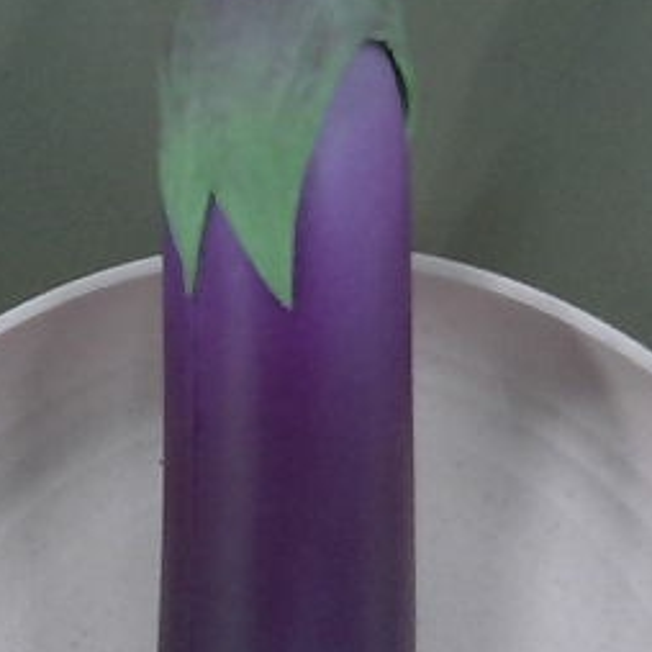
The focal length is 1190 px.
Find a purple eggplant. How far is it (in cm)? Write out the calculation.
Location: (286, 612)
Edge pixels: (166, 329), (410, 335)
Size in pixels = √((410 - 166)² + (335 - 329)²) = 244 px
Real size ≈ 3.4 cm
Depth = focal length × real size / size in pixels = 1190 × 3.4 / 244 = 16.6 cm
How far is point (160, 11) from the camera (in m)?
0.229
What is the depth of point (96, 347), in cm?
20.4
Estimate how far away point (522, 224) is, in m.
0.220
